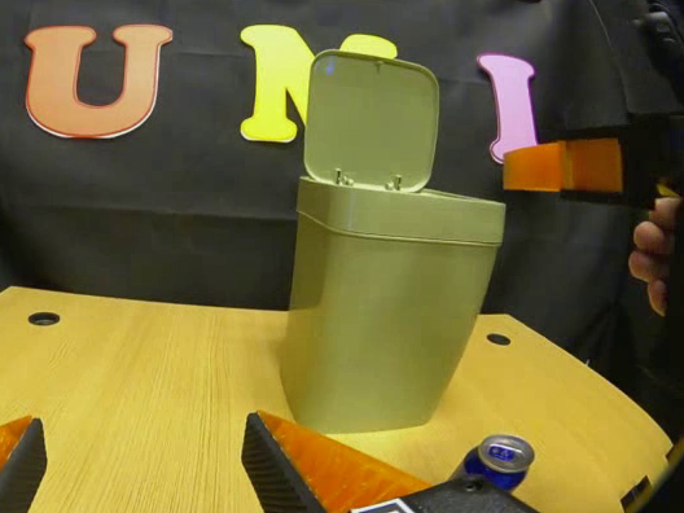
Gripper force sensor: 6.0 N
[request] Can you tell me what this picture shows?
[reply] A green bin with its lid open stands on a wooden table beside a blue can, with orange-tipped grippers in view and colorful letters on a black backdrop behind.
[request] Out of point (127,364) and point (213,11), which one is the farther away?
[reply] point (213,11)
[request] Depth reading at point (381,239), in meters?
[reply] roughly 0.351 m
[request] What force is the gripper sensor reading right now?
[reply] The gripper force sensor reads 6.0 N.
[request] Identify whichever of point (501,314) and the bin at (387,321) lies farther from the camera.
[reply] point (501,314)
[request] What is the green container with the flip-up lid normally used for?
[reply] It is normally used for holding trash.
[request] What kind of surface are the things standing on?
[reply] A light wooden table
